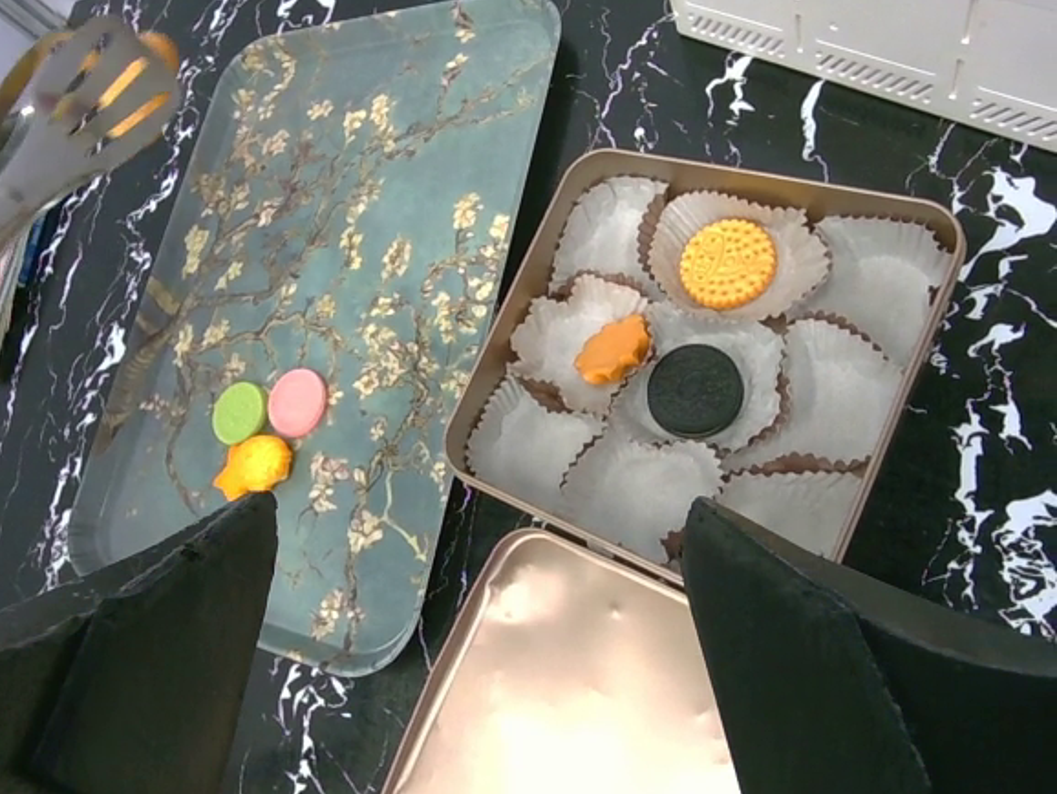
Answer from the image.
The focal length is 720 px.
The true width of the orange cookie at [730, 258] is 4.6 centimetres.
Judging by eye, the green disc at [238, 414] is 47.9 centimetres from the camera.
The width of the black disc at [697, 385] is 4.5 centimetres.
